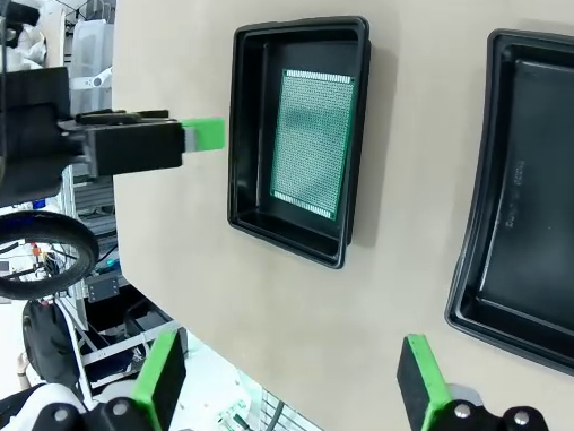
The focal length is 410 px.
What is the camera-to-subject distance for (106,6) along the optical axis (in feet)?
8.501

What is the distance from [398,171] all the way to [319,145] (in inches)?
3.02

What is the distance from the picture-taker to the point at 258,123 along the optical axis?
14.93 inches

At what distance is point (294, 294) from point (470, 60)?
0.267 meters

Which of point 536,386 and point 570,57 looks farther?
point 536,386

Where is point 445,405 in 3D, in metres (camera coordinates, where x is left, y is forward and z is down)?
(-0.042, 0.094, 0.050)

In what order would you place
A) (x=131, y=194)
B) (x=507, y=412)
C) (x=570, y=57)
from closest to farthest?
1. (x=507, y=412)
2. (x=570, y=57)
3. (x=131, y=194)

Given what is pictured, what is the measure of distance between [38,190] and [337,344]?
0.286 meters

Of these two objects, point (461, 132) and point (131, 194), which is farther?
point (131, 194)

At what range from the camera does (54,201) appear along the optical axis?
4.935 ft

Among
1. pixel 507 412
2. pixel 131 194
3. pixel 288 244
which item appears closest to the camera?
pixel 507 412

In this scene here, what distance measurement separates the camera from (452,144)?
10.25 inches

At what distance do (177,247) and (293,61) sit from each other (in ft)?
1.003

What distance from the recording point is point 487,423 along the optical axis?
8.5 cm

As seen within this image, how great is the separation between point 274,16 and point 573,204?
0.970 feet

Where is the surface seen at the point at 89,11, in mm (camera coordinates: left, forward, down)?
(1554, 2664, -1626)

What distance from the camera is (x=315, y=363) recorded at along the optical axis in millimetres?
392

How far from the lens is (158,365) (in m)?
0.114

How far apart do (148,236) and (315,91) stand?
382 millimetres

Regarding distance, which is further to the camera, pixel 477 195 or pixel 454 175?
pixel 454 175

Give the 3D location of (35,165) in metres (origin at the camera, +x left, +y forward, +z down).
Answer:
(0.155, 0.215, -0.032)

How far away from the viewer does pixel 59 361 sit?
1520 mm

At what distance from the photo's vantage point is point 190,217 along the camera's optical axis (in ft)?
1.648
